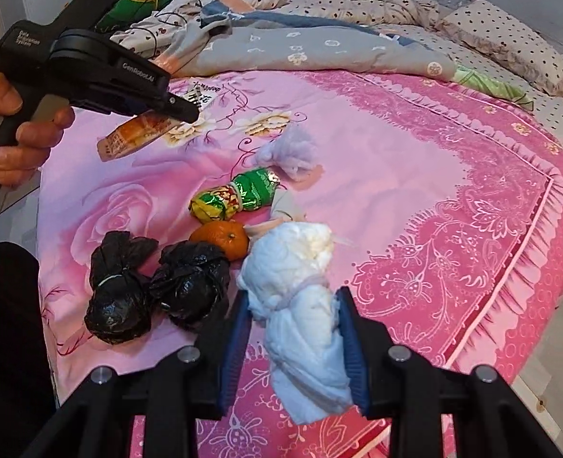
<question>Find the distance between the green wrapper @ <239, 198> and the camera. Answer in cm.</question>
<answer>31.5 centimetres</answer>
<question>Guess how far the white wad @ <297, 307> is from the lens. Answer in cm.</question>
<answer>10.5 centimetres</answer>
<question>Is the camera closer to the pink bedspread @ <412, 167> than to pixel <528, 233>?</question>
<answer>Nope</answer>
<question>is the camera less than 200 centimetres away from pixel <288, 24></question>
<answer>Yep</answer>
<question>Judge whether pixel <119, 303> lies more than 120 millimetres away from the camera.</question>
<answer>Yep</answer>
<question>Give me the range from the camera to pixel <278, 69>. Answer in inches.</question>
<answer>25.0 inches</answer>
